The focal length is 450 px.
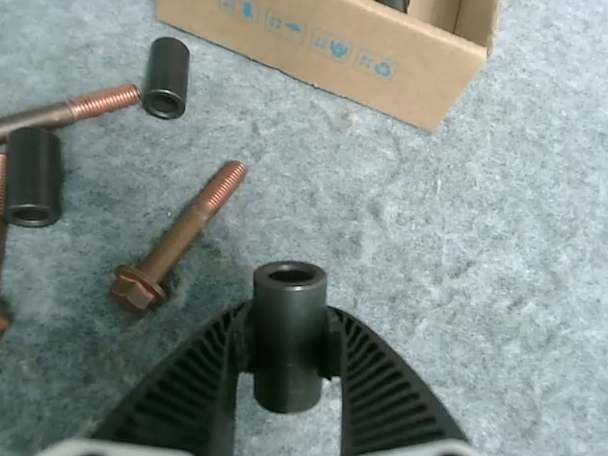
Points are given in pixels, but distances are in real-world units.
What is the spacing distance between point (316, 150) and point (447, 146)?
7.0 cm

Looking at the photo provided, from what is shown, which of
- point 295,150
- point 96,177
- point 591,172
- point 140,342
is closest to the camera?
point 140,342

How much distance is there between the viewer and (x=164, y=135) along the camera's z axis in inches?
7.74

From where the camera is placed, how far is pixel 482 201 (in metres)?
0.216

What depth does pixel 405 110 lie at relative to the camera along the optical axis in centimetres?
22.1

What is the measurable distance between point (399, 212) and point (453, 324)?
0.177 ft

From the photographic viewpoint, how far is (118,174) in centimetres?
18.4

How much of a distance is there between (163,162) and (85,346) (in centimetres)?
7.9

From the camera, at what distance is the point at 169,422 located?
0.271 ft

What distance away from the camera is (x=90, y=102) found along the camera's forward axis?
0.190 meters

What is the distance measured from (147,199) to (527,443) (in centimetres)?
17.4

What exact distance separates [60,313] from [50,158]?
58 millimetres

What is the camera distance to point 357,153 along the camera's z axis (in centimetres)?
21.4

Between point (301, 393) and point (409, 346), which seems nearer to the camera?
point (301, 393)

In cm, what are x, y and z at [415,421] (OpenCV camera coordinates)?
(2.1, 3.6, 8.3)

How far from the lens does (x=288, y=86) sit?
0.224 meters

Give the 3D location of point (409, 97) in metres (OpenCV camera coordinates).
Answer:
(0.050, -0.062, 0.214)

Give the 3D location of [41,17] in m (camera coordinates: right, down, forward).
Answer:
(-0.122, -0.098, 0.212)

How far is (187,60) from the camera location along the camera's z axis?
20.5 cm

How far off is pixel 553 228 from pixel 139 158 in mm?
194

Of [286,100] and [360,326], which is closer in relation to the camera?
[360,326]

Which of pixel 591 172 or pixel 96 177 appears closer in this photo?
pixel 96 177

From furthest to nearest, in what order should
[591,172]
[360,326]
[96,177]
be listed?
[591,172], [96,177], [360,326]
